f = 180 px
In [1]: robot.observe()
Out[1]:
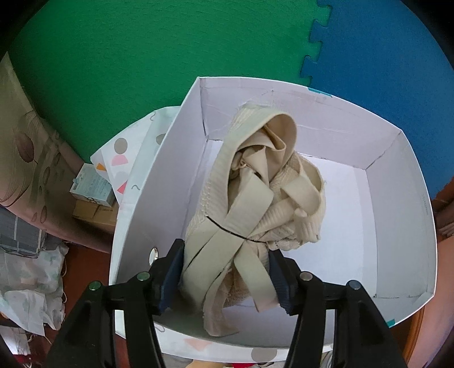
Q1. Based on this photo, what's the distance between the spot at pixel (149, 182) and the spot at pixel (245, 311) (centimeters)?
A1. I'd say 16.1 cm.

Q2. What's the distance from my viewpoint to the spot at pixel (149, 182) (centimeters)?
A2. 11.1 cm from the camera.

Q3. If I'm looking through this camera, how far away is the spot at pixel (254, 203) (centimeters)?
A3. Around 9.1 cm.

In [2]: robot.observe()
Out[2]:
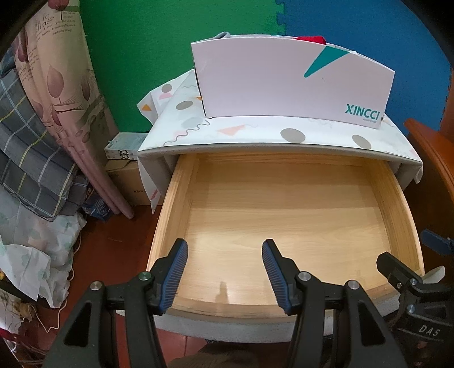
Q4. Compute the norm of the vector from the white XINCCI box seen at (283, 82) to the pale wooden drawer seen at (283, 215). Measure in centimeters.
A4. It's about 20.7 cm.

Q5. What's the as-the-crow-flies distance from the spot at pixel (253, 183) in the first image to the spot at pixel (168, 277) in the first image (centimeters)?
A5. Straight line: 6.5 cm.

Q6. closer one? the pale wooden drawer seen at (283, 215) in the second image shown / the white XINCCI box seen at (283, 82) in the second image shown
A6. The white XINCCI box is in front.

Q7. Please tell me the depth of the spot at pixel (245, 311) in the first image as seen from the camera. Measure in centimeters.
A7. Close to 15.8 cm.

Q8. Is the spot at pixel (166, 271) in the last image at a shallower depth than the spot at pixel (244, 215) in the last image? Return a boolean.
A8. True

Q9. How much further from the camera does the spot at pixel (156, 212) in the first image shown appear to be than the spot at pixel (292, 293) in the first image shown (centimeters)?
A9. Approximately 6.1 cm.

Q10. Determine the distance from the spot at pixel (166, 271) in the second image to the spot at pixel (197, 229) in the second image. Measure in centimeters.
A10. ~20.5 cm

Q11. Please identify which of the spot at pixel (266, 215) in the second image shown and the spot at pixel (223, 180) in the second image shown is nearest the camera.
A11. The spot at pixel (266, 215) in the second image shown, by the look of it.

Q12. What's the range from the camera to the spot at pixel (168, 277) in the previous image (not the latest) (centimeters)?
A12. 7.5 cm from the camera.

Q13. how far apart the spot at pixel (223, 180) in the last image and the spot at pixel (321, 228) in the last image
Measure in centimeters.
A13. It's about 20.2 cm.

